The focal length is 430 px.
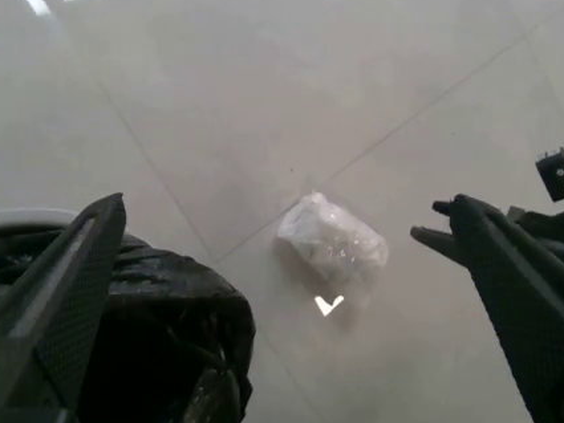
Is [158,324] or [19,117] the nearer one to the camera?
[158,324]

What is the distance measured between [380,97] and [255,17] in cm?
23.5

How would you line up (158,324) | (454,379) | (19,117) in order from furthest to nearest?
(454,379)
(19,117)
(158,324)

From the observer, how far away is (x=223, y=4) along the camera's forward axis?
60.2 cm

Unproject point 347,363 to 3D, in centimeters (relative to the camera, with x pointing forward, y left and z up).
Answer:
(62.4, -9.3, -22.0)

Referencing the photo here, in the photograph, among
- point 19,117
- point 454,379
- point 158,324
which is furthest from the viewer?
point 454,379

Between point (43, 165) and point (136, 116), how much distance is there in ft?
0.409

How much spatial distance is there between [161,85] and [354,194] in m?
0.320

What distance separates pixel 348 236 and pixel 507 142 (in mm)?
425

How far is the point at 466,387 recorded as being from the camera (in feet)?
2.368

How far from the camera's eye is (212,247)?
0.557 m

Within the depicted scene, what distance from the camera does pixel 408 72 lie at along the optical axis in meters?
0.745

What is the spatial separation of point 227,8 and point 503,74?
1.845 ft

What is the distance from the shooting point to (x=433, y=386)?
69.1 centimetres

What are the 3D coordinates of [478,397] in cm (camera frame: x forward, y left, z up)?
(73.1, -32.6, -31.0)

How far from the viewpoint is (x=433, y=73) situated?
2.534 feet

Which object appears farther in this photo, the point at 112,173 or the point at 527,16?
the point at 527,16

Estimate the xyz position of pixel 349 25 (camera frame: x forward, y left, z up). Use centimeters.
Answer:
(69.8, -10.6, 29.5)

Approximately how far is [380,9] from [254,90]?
0.288m

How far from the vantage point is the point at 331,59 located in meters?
0.675

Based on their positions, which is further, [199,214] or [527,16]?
[527,16]

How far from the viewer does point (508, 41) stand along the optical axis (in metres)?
0.877

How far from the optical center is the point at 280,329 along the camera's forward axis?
585mm
